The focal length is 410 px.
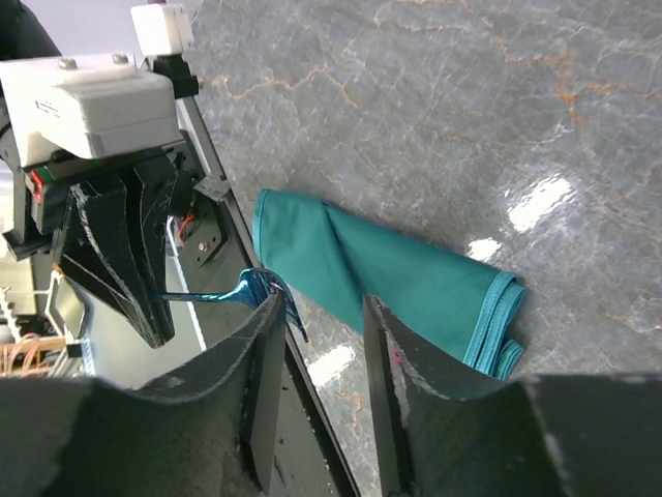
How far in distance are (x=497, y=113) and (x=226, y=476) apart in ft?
0.934

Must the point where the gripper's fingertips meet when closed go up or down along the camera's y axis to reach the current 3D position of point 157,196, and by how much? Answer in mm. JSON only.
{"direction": "up", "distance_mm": 49}

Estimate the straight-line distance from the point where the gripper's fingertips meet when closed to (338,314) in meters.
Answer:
0.194

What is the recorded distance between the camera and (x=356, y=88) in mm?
366

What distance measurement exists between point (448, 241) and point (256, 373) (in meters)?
0.241

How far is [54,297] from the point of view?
0.903 m

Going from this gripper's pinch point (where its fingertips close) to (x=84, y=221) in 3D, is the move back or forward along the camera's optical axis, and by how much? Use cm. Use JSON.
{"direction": "forward", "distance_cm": 4.3}

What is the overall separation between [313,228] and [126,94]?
22.6 centimetres

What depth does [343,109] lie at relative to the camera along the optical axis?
1.226 feet

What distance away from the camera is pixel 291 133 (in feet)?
1.379

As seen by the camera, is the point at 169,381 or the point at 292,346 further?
the point at 292,346

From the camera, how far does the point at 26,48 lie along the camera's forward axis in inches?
8.34

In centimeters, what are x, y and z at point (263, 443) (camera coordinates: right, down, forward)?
(-1.4, 4.1, 8.6)

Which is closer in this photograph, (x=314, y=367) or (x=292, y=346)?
(x=314, y=367)

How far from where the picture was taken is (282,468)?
39.2cm

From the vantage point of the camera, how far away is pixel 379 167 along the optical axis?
34.3cm

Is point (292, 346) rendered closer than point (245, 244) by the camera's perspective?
Yes

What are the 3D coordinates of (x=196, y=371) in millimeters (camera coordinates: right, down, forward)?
(-27, 25, 83)

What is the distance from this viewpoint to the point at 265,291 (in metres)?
0.183

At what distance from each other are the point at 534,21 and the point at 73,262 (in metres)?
0.330

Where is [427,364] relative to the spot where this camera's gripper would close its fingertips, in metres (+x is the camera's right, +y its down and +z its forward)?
(0.023, 0.004, -0.064)

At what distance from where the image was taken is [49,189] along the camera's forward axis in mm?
176

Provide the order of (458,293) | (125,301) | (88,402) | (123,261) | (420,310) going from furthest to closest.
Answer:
(420,310) > (458,293) > (125,301) > (123,261) > (88,402)

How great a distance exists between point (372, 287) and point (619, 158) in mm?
181

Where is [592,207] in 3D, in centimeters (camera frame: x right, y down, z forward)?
(15.6, -2.5, 23.8)

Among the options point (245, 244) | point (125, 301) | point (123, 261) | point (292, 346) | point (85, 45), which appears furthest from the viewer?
point (85, 45)

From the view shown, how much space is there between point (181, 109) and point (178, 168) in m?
0.099
